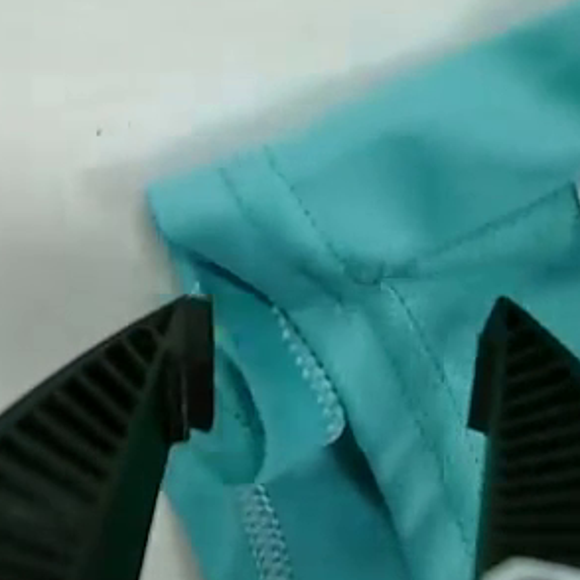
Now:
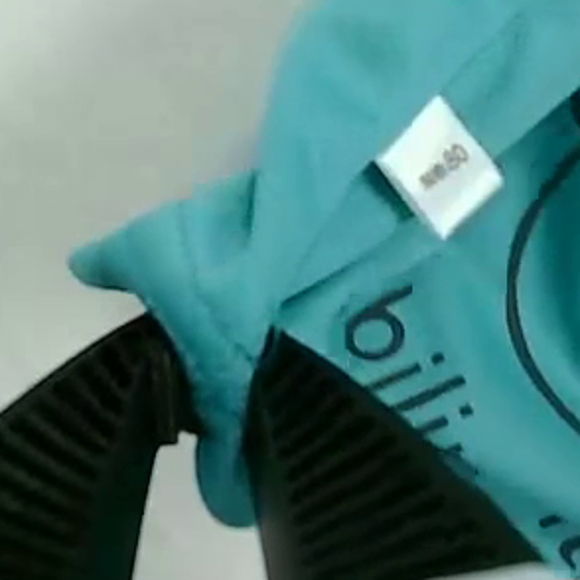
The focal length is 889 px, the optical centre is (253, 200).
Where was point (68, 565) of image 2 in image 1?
on the gripper
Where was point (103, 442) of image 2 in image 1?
on the gripper
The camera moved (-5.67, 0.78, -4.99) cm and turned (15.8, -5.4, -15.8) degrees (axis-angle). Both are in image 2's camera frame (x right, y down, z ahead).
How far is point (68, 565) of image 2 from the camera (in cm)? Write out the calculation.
Match in image 1: it moves with the camera, so can't triangulate
Depth by eye ≈ 8.4 cm
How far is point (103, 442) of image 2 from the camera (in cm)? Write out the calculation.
Match in image 1: it moves with the camera, so can't triangulate
Depth by eye ≈ 10.1 cm
